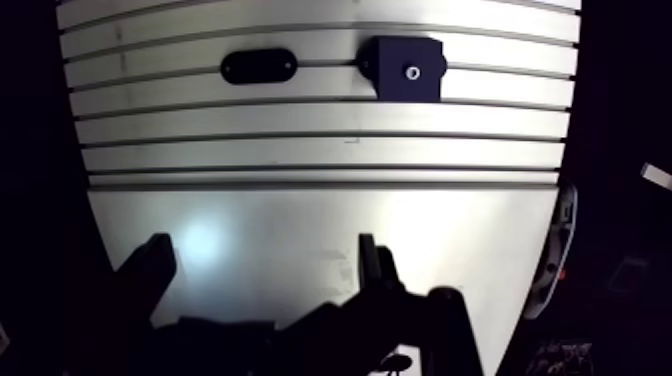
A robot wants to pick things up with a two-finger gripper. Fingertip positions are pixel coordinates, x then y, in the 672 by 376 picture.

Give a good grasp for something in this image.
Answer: [[258, 43], [259, 89]]

